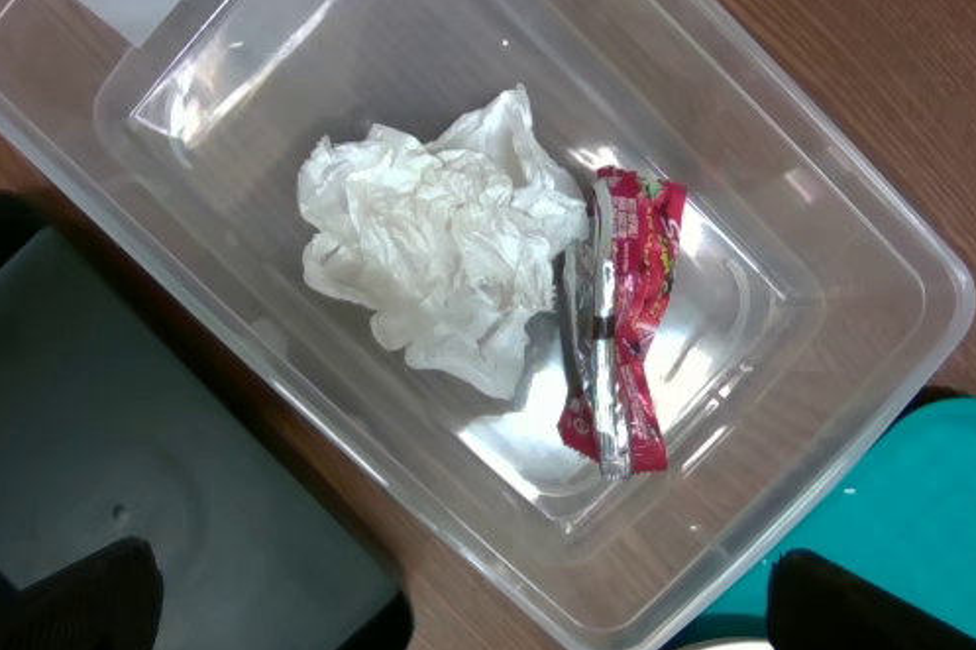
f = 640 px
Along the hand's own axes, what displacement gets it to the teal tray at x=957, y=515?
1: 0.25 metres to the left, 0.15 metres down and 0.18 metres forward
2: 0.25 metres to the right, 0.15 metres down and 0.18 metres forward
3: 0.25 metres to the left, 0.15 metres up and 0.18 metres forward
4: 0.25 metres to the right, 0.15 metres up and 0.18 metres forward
2
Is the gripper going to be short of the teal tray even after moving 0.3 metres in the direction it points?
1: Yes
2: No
2
